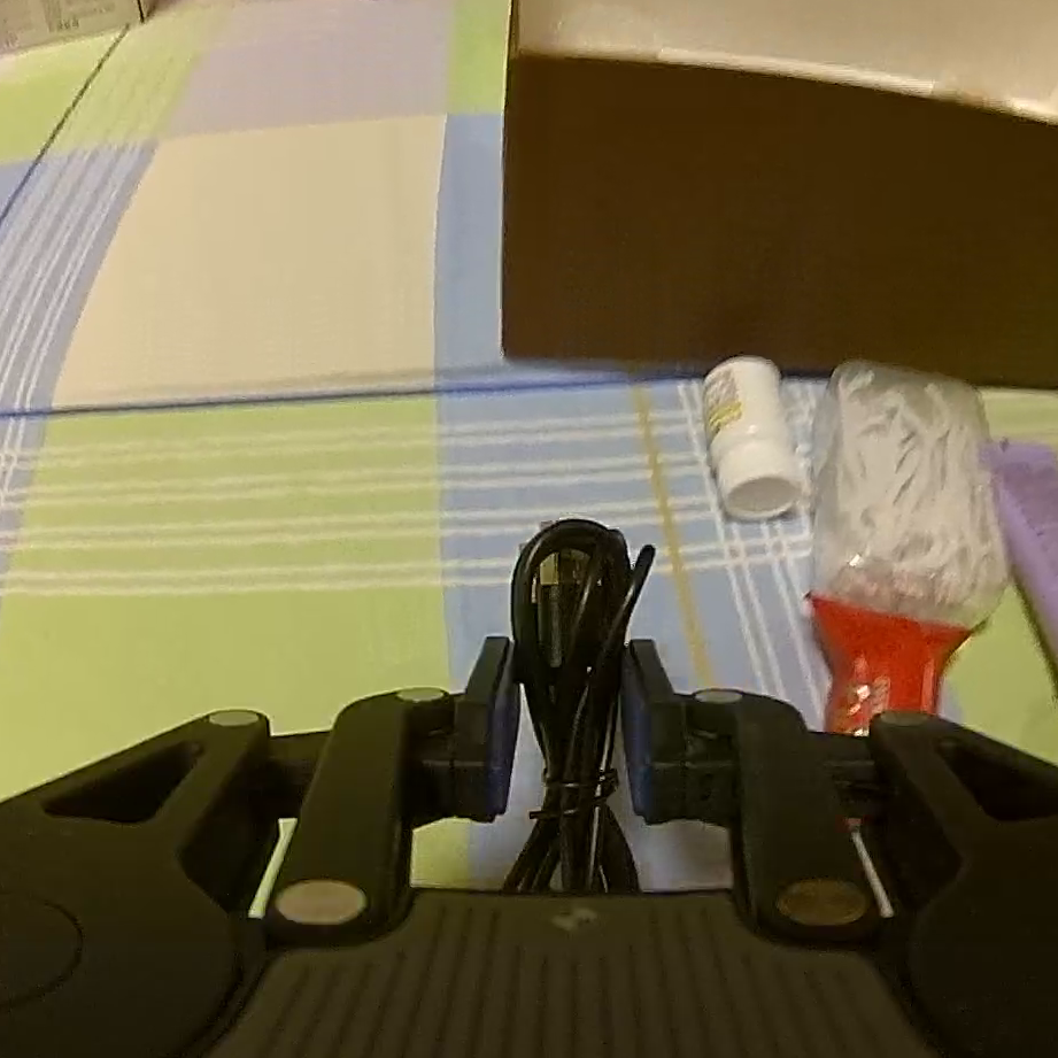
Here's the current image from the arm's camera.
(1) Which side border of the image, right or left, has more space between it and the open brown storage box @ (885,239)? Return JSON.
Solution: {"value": "left"}
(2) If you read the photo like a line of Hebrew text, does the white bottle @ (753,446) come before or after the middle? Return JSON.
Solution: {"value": "before"}
